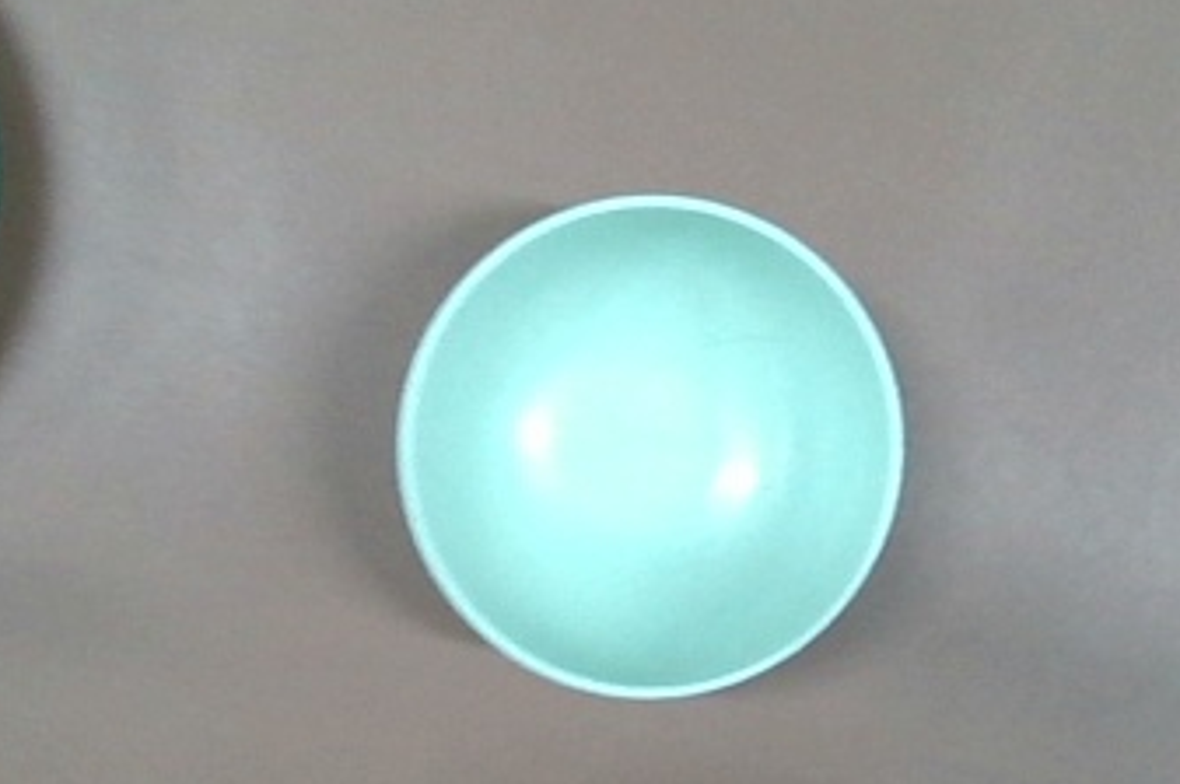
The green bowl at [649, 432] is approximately 13.6 centimetres in width.
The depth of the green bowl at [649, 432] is 40.7 centimetres.
